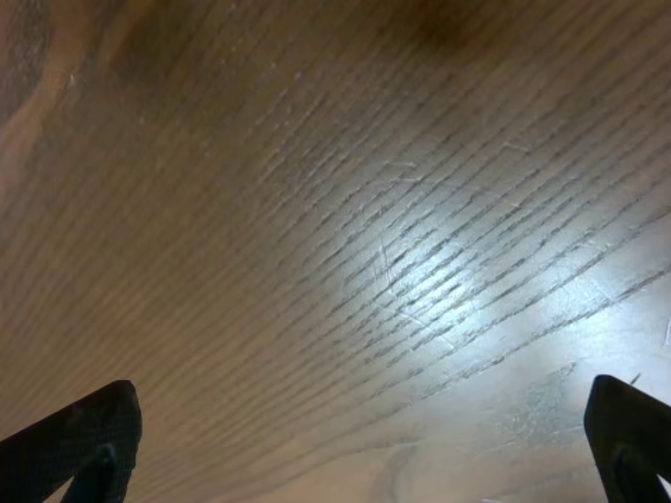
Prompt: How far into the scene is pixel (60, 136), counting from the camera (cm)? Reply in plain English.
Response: The range from the camera to pixel (60, 136) is 15.2 centimeters.

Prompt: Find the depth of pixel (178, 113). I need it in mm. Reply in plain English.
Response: Looking through the camera, pixel (178, 113) is about 141 millimeters away.

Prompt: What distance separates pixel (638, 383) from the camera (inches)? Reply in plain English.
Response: Pixel (638, 383) appears at a camera distance of 6.3 inches.

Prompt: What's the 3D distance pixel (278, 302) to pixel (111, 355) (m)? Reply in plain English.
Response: Measured in 3D, the distance from pixel (278, 302) to pixel (111, 355) is 0.084 meters.

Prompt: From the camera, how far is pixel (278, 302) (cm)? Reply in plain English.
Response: The depth of pixel (278, 302) is 16.9 centimeters.

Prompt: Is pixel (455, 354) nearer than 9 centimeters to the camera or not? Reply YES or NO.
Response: NO

